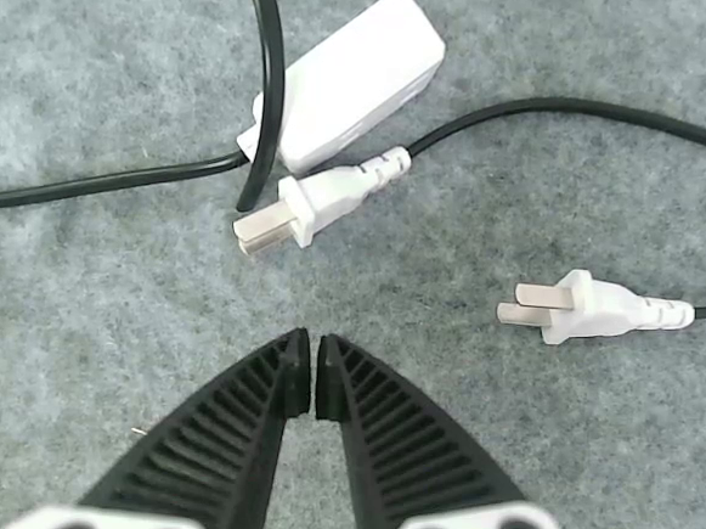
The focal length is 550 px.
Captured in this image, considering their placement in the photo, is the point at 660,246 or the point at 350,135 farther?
the point at 660,246

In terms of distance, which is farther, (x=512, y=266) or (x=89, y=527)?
(x=512, y=266)

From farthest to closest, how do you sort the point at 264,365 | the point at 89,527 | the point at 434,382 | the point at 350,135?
the point at 434,382
the point at 350,135
the point at 264,365
the point at 89,527

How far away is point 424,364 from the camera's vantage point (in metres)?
0.16

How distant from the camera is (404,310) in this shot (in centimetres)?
16.3

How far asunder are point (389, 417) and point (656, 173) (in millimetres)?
120

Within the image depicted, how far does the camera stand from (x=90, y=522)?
7.3 centimetres

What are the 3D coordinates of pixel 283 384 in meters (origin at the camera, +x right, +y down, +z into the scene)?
(-0.014, 0.025, 0.114)

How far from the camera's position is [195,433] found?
0.09 m

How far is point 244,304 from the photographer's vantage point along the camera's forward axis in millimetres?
161

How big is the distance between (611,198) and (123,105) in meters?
0.15

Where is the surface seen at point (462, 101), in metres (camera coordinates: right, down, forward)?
(0.033, -0.048, 0.164)

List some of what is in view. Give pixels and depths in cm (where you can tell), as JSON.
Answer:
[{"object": "white plug", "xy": [315, 206], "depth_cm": 14.3}, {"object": "cord", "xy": [266, 78]}]

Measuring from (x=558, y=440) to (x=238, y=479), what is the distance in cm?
11.2

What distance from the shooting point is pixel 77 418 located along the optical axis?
15.9 centimetres

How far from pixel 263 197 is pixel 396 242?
4.2 centimetres

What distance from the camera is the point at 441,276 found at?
16.4 centimetres

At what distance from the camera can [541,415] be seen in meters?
0.17
